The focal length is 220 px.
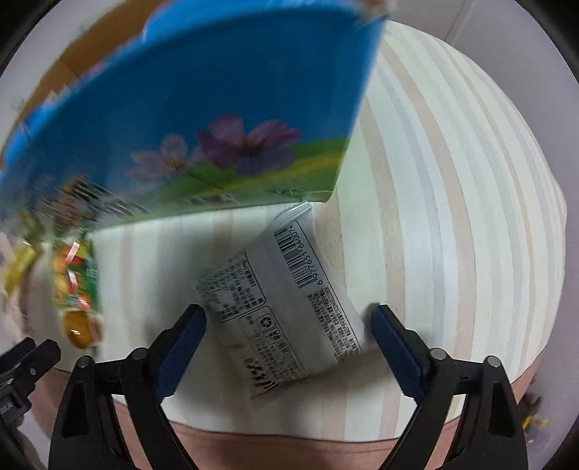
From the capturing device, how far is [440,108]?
13.9cm

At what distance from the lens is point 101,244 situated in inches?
5.89

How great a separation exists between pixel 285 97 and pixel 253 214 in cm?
9.8

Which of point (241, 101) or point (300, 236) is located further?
point (300, 236)

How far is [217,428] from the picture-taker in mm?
128

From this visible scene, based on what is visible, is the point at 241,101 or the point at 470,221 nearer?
the point at 241,101

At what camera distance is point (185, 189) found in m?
0.100

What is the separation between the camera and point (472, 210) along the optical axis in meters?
0.125

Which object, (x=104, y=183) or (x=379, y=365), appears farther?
(x=379, y=365)

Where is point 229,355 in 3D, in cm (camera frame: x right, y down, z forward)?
(-3.9, 7.2, 13.2)

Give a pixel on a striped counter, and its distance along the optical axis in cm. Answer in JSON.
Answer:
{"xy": [434, 217], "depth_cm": 12.7}

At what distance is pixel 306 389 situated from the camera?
12.4 centimetres

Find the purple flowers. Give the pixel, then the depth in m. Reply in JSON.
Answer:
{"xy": [235, 148], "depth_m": 0.071}

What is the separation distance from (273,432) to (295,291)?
0.376 feet

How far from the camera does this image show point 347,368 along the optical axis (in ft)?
0.402

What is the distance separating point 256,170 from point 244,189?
0.022 meters

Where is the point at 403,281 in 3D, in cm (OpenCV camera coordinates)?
(7.2, 2.1, 12.5)

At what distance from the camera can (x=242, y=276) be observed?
0.446 feet

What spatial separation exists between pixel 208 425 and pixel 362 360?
0.134 meters
